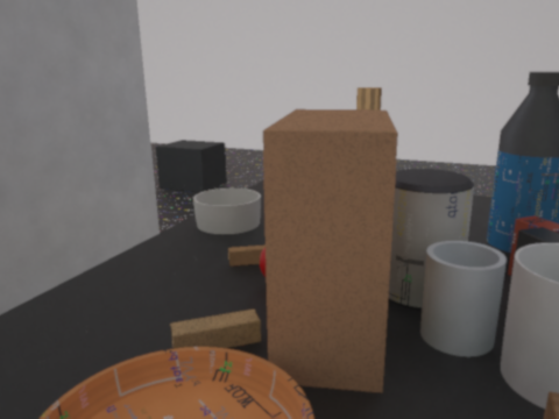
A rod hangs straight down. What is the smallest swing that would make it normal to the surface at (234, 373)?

72°

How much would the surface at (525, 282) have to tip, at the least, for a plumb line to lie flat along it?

0°

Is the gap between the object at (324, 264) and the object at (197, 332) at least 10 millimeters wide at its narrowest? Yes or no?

yes

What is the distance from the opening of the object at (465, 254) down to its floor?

65 millimeters

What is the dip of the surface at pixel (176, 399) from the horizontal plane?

0°

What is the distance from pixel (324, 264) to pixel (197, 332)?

118 millimeters

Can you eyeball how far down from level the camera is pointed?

17°

